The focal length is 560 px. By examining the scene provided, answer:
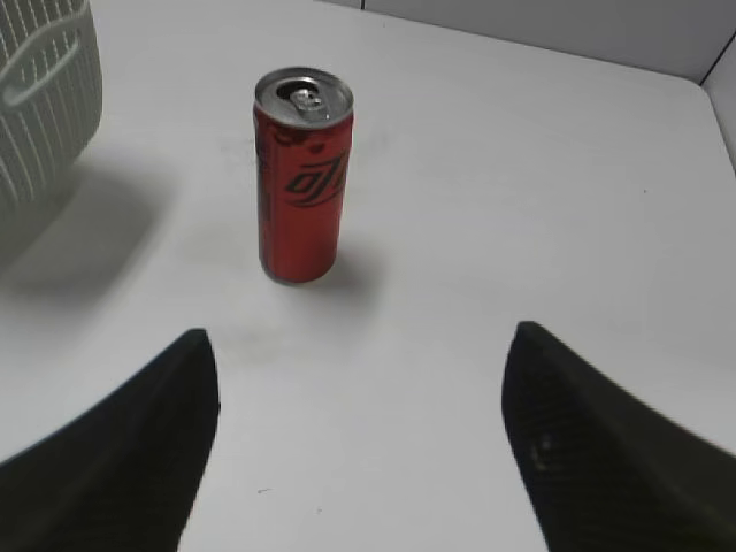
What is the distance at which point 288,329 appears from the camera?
14.41 inches

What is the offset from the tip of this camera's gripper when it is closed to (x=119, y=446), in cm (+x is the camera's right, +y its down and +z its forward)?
(-3.2, 0.0, -4.6)

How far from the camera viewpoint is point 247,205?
433 mm

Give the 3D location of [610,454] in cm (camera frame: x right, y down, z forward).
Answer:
(3.3, 2.8, 7.9)

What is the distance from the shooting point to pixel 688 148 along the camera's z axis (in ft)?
1.735

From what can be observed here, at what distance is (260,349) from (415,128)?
0.848 feet

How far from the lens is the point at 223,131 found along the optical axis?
483 mm

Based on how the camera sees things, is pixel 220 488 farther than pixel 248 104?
No

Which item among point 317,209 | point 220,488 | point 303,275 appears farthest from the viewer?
point 303,275

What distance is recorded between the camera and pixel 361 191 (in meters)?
0.454

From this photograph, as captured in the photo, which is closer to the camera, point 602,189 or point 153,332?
point 153,332

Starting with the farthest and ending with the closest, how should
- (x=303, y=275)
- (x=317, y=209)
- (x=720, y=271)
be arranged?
(x=720, y=271)
(x=303, y=275)
(x=317, y=209)

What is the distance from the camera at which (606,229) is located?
45.2 centimetres

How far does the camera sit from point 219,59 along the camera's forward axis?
55.1cm

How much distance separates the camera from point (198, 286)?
380mm

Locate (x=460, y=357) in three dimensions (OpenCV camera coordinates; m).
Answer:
(0.058, 0.066, 0.365)

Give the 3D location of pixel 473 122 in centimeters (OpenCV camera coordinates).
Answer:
(9.5, -12.3, 52.5)

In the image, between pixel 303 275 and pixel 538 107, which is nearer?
pixel 303 275

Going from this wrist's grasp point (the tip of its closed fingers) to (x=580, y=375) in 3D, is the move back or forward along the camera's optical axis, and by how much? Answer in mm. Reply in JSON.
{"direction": "back", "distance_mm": 24}

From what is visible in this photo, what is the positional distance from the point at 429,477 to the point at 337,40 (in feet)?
1.473

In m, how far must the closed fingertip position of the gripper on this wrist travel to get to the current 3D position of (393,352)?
0.245

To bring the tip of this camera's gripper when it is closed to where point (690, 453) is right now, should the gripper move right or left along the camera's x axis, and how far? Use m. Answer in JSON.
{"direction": "right", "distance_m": 0.043}

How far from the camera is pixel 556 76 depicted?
1.925ft

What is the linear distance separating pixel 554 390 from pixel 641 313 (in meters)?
0.344

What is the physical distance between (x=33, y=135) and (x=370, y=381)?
0.782 ft

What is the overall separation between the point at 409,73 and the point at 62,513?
1.813 feet

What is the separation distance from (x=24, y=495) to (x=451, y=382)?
12.08 inches
